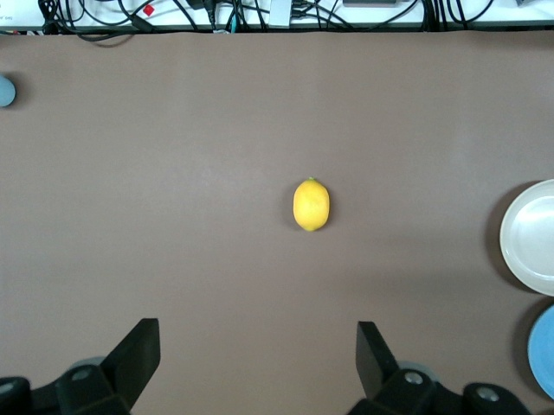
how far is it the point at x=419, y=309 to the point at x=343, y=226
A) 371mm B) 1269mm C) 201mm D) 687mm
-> C)
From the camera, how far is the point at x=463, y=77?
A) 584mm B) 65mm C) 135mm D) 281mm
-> A)
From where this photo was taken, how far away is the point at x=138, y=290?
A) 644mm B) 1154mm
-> A)
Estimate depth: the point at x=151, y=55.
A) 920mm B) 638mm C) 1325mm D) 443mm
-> B)
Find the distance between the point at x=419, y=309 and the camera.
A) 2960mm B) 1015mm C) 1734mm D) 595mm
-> D)
